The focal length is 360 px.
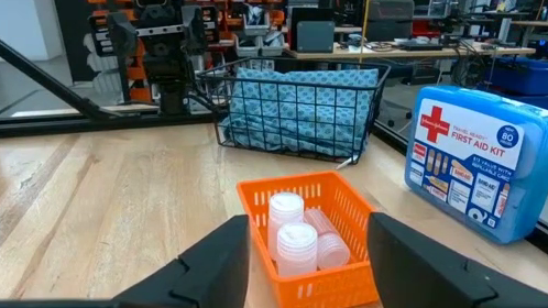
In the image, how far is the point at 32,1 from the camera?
15.539 ft

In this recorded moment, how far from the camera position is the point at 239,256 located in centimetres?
8.5

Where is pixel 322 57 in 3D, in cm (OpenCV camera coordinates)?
(31.2, -61.1, 229.0)

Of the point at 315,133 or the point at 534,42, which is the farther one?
the point at 534,42

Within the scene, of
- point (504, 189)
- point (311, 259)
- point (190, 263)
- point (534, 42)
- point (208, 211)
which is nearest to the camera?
point (190, 263)

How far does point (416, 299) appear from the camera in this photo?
76 millimetres

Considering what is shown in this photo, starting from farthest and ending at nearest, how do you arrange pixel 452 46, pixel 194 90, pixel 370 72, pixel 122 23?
pixel 452 46, pixel 194 90, pixel 370 72, pixel 122 23

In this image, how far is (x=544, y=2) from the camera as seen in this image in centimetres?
468.3

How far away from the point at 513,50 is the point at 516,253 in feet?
9.472

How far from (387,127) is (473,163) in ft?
0.929

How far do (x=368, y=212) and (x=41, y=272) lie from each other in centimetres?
30.8

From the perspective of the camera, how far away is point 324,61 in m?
2.297

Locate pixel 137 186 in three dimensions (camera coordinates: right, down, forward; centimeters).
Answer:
(-18.7, 4.4, 48.2)

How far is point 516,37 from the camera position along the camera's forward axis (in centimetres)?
504.5

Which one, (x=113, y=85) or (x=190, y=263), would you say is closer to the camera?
(x=190, y=263)

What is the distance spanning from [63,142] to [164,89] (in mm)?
206

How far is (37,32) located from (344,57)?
15.081 feet

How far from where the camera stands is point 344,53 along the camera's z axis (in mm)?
2349

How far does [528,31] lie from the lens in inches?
195.16

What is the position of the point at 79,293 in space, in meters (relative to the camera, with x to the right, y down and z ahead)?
(-0.167, 0.120, 0.299)

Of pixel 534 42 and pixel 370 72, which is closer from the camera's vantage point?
pixel 370 72

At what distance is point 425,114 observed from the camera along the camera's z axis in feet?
1.382

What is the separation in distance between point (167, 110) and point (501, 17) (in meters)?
5.401
